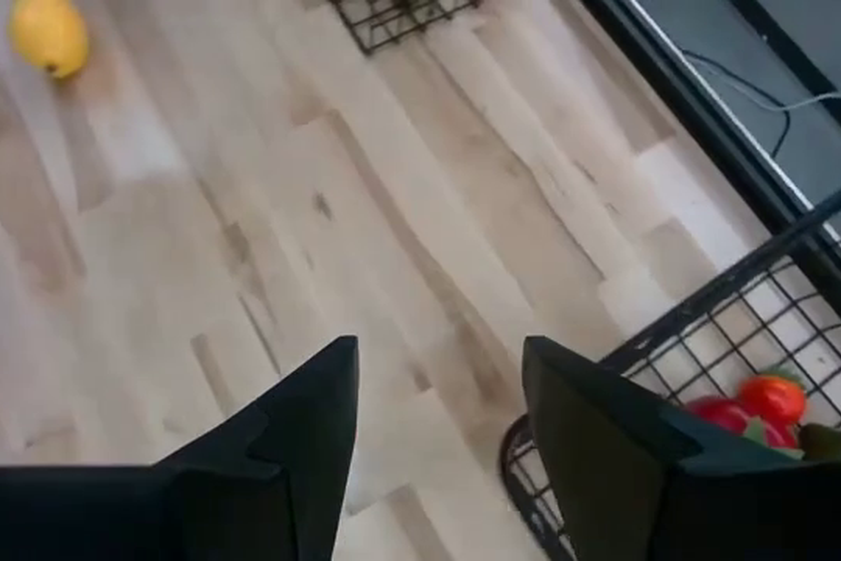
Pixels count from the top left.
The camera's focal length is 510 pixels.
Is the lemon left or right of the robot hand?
left
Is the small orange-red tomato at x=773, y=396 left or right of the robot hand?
right
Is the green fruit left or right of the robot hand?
right
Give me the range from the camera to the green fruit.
approx. 29.2 centimetres
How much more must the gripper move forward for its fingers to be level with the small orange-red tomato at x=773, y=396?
approx. 16.8 centimetres
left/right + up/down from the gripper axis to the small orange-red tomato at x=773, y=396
right 21.6 centimetres, then down 12.1 centimetres
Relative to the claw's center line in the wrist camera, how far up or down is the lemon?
up 9.1 centimetres
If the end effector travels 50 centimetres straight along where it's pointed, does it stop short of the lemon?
no
